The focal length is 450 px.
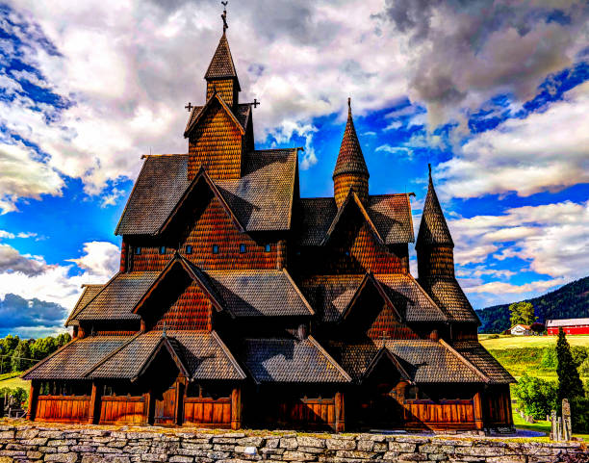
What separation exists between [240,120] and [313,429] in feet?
54.2

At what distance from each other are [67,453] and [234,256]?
11784 mm

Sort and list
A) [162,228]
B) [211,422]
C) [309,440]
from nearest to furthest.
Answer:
1. [309,440]
2. [211,422]
3. [162,228]

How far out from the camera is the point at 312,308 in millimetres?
19625

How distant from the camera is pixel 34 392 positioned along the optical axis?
773 inches

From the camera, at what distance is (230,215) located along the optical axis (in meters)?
22.2

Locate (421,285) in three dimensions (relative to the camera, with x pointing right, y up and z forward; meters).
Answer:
(6.49, -2.76, 23.17)

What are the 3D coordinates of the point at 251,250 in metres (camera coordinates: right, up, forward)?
(-2.11, -0.95, 22.25)

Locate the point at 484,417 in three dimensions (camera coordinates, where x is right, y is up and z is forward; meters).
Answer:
(8.47, -8.28, 20.16)

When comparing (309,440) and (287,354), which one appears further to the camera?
(287,354)

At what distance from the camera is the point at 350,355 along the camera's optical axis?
20.3m

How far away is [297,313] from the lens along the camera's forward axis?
19.5m

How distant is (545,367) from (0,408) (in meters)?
55.5

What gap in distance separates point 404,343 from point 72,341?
15397 mm

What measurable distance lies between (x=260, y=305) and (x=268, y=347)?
1.82 m

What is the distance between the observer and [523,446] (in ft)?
36.4

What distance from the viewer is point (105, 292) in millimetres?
21781

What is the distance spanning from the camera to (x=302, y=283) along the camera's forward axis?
898 inches

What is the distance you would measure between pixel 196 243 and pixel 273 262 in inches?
158

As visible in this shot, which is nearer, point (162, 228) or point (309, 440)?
point (309, 440)

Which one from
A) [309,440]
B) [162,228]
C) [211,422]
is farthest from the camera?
[162,228]

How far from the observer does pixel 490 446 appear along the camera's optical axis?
11047 mm

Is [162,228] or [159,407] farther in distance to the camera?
[162,228]
